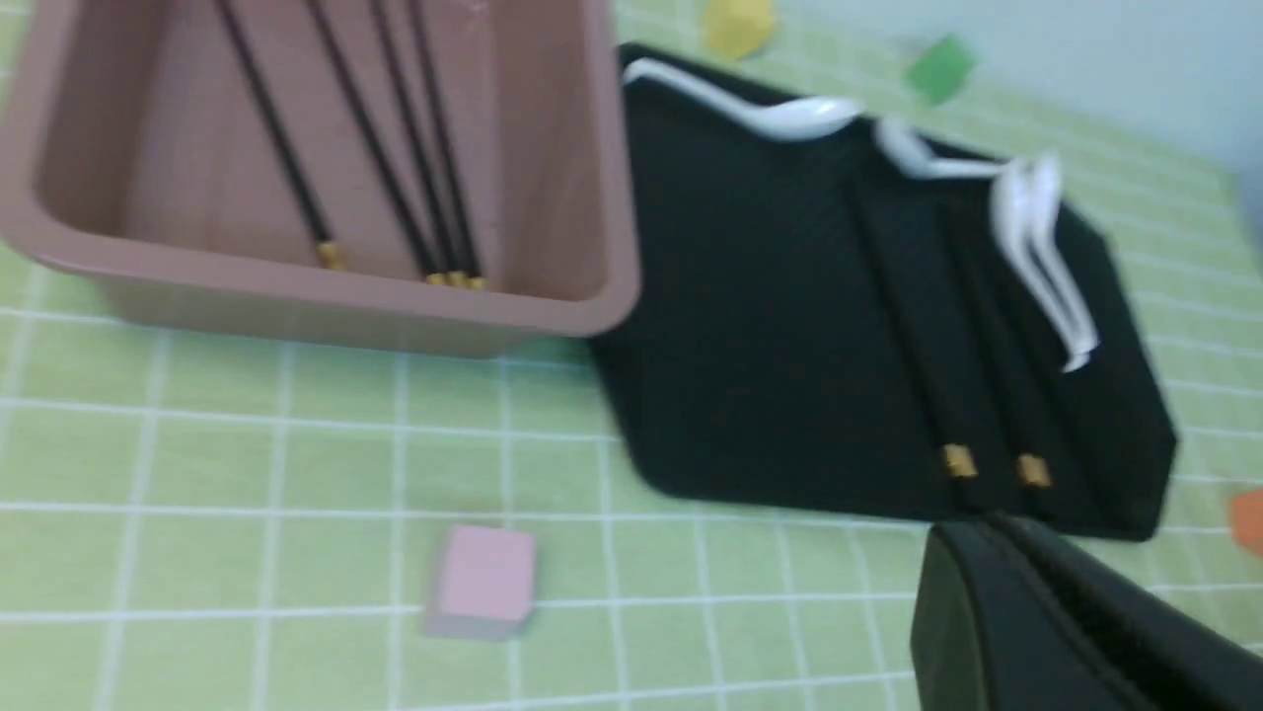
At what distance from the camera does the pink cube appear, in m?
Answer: 0.339
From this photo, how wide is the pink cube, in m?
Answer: 0.038
